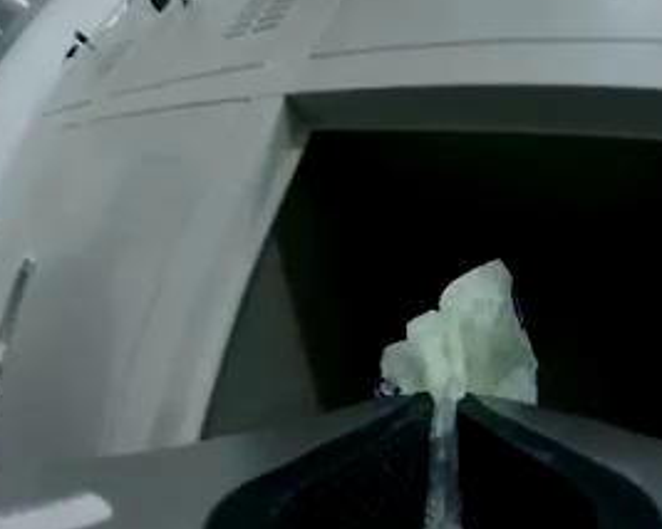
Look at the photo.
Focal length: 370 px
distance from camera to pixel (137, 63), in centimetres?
37.9 centimetres.
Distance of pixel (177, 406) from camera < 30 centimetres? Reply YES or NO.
YES.
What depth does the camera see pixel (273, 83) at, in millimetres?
225 millimetres.
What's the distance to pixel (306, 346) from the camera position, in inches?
10.5 inches.
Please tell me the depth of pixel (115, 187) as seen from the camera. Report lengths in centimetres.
28.1 centimetres.
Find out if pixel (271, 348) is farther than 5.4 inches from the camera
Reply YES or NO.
YES.
